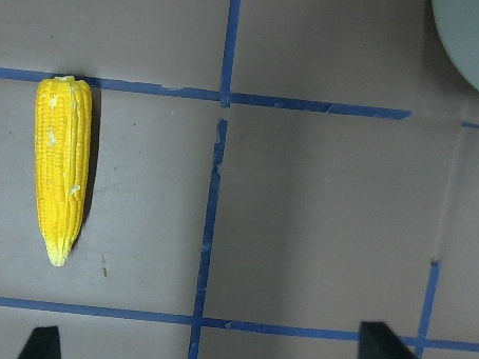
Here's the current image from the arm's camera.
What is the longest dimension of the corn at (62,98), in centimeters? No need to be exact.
19 cm

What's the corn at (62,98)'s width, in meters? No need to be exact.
0.05 m

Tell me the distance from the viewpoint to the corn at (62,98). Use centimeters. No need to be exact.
44 cm

